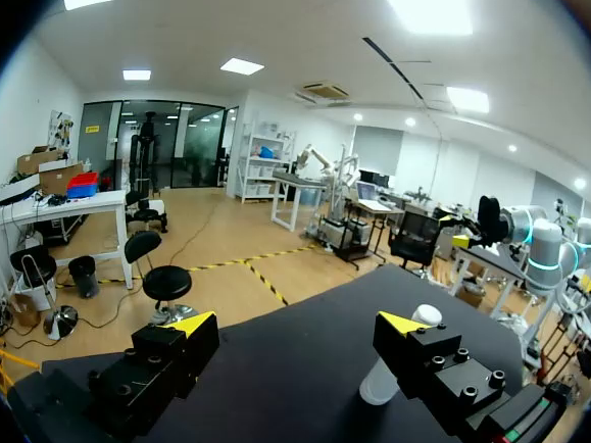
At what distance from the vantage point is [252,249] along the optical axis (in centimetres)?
239.2

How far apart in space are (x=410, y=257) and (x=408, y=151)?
246.6 cm

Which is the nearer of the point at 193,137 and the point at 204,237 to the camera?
the point at 204,237

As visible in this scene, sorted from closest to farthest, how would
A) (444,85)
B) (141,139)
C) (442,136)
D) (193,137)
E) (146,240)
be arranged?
(146,240), (444,85), (141,139), (442,136), (193,137)

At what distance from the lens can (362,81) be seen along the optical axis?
2264mm

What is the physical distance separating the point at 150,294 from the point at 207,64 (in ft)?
10.503

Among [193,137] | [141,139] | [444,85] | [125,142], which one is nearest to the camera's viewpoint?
[444,85]

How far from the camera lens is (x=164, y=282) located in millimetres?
1030

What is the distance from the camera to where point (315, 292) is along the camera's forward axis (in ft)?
5.886

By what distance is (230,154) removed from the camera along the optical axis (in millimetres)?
4378

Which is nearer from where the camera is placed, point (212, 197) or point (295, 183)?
point (295, 183)

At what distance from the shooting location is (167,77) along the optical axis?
2809 millimetres

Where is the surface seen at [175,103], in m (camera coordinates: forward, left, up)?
(3.772, 2.662, 2.682)

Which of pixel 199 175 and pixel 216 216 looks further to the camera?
pixel 199 175

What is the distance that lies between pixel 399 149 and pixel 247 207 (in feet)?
9.777

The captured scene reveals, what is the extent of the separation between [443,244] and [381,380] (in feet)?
10.978

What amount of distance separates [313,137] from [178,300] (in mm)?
3922

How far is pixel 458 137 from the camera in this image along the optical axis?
8.289 feet

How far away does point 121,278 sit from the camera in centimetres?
135.9

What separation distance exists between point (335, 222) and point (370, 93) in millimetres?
1953

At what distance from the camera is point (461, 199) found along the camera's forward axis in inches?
107.58

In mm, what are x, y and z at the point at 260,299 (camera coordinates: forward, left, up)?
(1609, 272, -612)

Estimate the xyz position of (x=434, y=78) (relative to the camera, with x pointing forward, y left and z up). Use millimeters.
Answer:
(1492, -1408, 1476)
